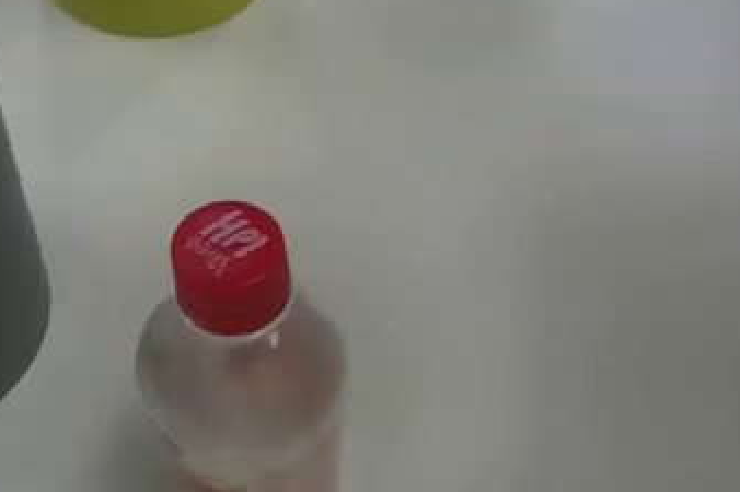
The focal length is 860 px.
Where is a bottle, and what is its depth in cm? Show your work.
Location: (246, 392)
Edge pixels: (154, 419), (343, 355)
Apparent size = √((343 − 154)² + (419 − 355)²) = 200 px
Real size ≈ 6.3 cm
Depth = focal length × real size / apparent size = 860 × 6.3 / 200 = 27.1 cm
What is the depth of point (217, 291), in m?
0.219
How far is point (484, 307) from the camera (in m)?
0.471
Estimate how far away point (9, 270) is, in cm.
38.3
